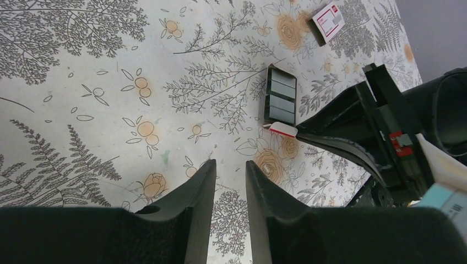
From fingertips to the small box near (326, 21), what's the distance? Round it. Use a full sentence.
From the end effector fingertips to the small box near (326, 21) it is 27 centimeters.
